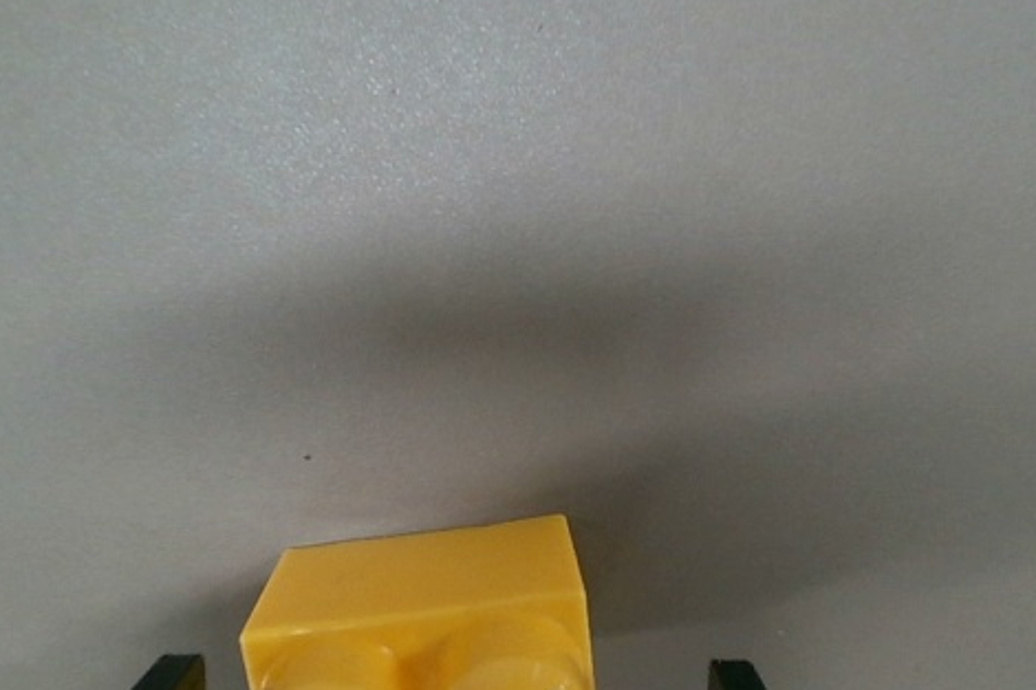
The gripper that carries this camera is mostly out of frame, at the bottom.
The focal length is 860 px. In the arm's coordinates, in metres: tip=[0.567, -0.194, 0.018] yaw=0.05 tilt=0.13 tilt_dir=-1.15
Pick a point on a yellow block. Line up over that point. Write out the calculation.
Yellow block: pixel (422, 673)
Where the gripper would land: (460, 678)
Offset right in the image ~ -0.007 m
Offset up in the image ~ 0.008 m
Image right, in the arm's axes = (cos(yaw), sin(yaw)) = (cos(0.05), sin(0.05)) = (0.999, 0.050)
Image up, in the arm's axes = (-sin(yaw), cos(yaw)) = (-0.050, 0.999)
Move = offset right * image right + offset up * image up = -0.007 * (0.999, 0.050) + 0.008 * (-0.050, 0.999) = (-0.007, 0.008) m
Target = tip + move = (0.567, -0.194) + (-0.007, 0.008) = (0.560, -0.186) m
Distance to move = sqrt((-0.007)**2 + 0.008**2) = 0.011 m
Lined up already (within 0.02 m)? 0.011 < 0.02, so yes
